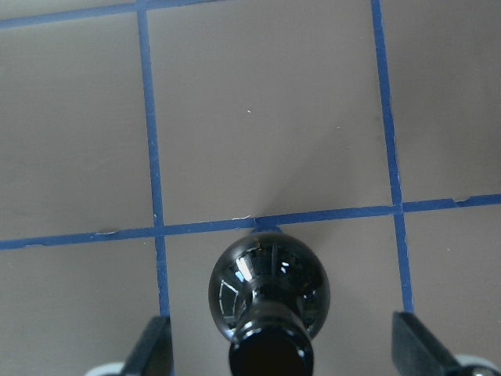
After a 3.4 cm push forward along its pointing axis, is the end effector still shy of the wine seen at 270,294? no
